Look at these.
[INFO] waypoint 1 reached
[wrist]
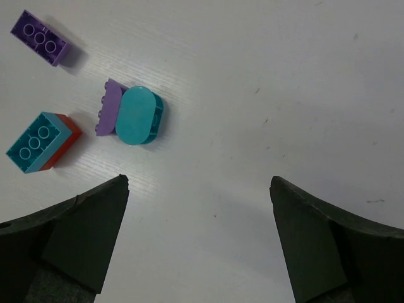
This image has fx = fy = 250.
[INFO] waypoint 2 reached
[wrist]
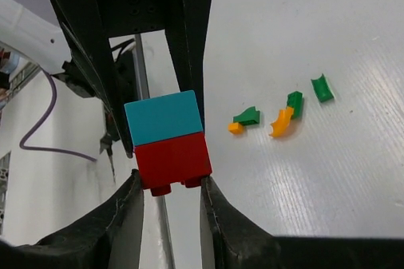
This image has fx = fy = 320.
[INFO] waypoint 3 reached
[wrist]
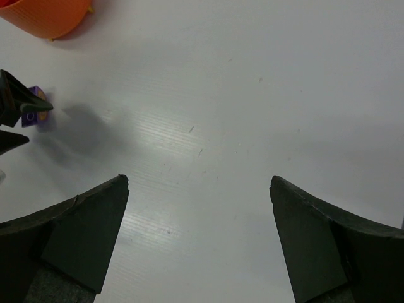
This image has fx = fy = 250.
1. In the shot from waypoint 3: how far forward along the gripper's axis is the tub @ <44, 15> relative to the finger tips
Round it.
11 inches
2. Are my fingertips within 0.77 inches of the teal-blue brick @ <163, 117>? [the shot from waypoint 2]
Nope
